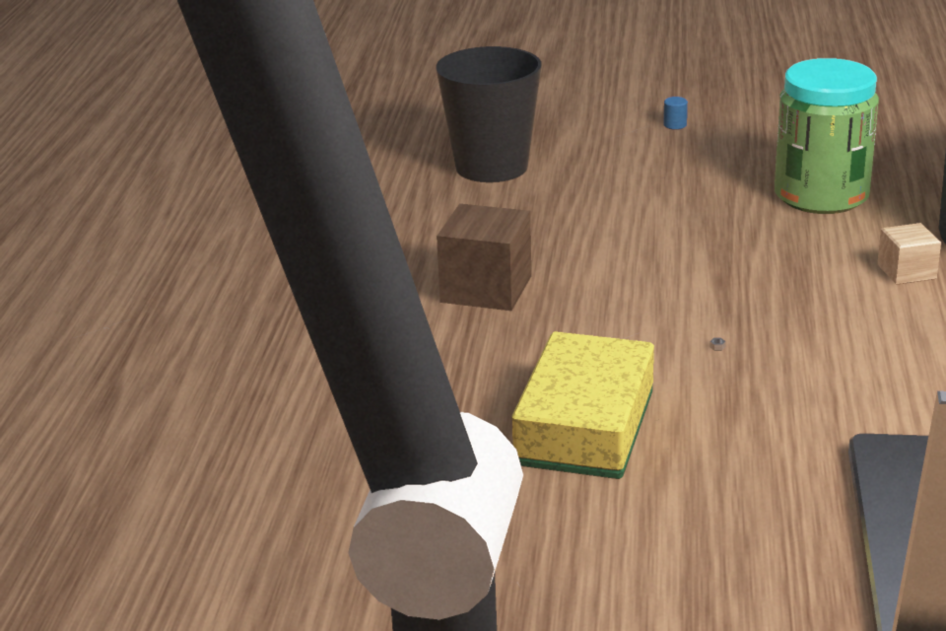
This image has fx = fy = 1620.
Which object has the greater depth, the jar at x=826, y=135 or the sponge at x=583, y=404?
The jar

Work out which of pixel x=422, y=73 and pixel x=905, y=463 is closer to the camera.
Pixel x=905, y=463

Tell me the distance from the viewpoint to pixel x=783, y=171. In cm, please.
132.9 cm

